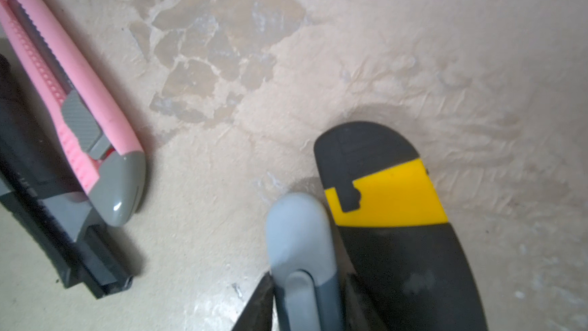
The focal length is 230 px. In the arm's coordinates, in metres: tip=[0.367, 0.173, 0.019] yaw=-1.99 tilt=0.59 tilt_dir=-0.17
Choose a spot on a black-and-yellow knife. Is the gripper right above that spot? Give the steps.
Black-and-yellow knife: at (397, 233)
Spot straight below the gripper: (310, 292)
Offset right in the picture ≈ 0.034 m
Offset up in the picture ≈ 0.025 m
Picture right, in the arm's axes = (cos(yaw), sin(yaw)) = (cos(-1.99), sin(-1.99)) = (-0.407, -0.913)
Picture up, in the arm's axes = (-sin(yaw), cos(yaw)) = (0.913, -0.407)
Move = offset right × picture right + offset up × picture up = 0.034 × (-0.407, -0.913) + 0.025 × (0.913, -0.407) = (0.009, -0.041) m
New position = tip + move = (0.367, 0.173) + (0.009, -0.041) = (0.376, 0.132) m
Distance to move = √(0.009² + (-0.041)²) = 0.042 m
Lined up (within 0.02 m)? 0.042 ≥ 0.02, so no
